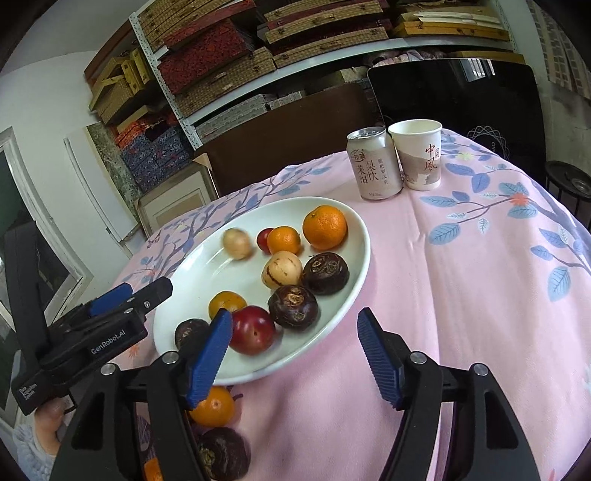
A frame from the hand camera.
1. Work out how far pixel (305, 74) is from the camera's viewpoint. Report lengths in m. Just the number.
0.96
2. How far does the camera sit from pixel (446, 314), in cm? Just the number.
14
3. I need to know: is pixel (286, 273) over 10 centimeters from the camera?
yes
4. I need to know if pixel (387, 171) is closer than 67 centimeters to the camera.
yes
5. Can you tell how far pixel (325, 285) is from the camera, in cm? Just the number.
19
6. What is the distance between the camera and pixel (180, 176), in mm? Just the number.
1116
